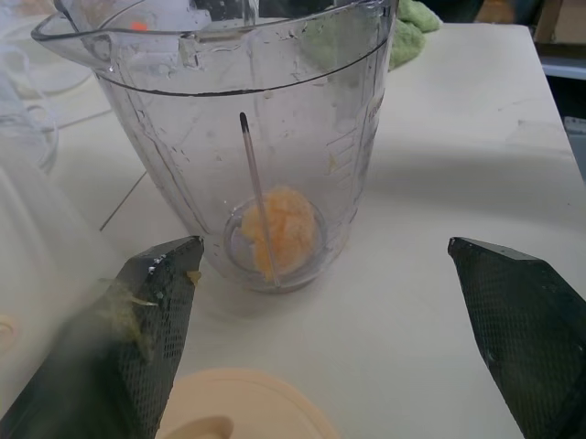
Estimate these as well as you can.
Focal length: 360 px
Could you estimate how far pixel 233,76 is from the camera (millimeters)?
About 109 millimeters from the camera.
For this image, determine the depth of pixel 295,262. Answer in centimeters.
Looks like 21.9 centimeters.
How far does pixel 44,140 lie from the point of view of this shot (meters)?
That's 0.393 meters.
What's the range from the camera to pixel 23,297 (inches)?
It's roughly 6.4 inches from the lens.
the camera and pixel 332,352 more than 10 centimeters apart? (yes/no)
yes
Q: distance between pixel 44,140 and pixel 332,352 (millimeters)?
Best guess: 384 millimeters.
